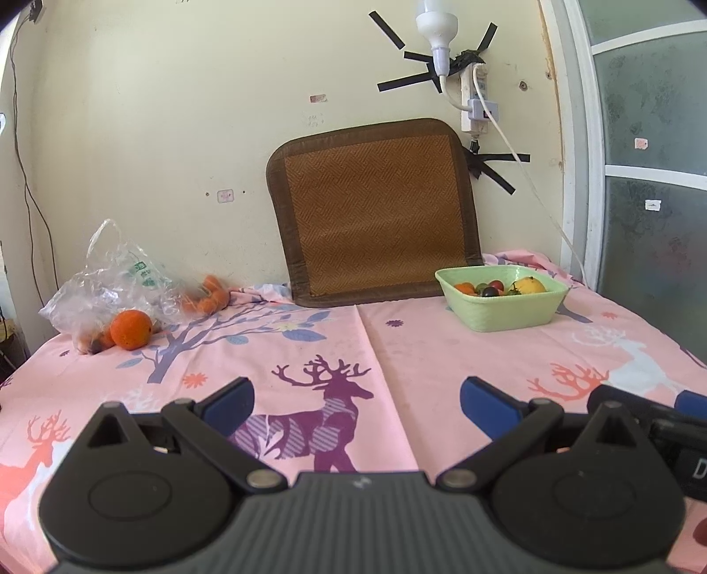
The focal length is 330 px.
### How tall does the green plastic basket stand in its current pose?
Approximately 5.2cm

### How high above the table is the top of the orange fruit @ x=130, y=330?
Approximately 5.6cm

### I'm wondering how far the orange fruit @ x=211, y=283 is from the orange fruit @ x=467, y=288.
Approximately 48.0cm

